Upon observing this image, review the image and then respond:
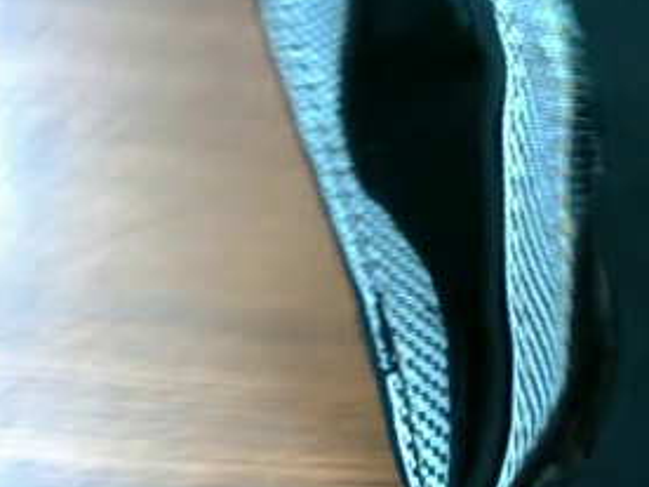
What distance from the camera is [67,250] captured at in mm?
223

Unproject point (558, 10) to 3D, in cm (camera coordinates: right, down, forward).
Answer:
(6.5, -6.5, 20.8)

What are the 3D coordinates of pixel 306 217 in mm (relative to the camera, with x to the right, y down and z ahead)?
(-4, -7, 226)

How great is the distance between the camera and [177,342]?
0.228m

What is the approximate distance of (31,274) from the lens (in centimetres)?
22.3

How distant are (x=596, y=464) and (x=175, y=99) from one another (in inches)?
6.59

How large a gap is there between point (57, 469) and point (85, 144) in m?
0.092

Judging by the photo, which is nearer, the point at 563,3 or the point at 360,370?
the point at 563,3

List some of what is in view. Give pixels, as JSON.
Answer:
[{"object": "white-patterned edge strip", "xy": [525, 163]}]

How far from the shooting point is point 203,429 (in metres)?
0.232

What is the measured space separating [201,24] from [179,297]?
0.246 feet

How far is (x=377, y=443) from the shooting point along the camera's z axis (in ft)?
0.777

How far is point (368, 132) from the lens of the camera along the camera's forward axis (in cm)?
19.8

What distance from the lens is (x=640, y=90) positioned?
0.217m

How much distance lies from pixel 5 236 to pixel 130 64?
2.22 inches

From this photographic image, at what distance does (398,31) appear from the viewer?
0.661 feet
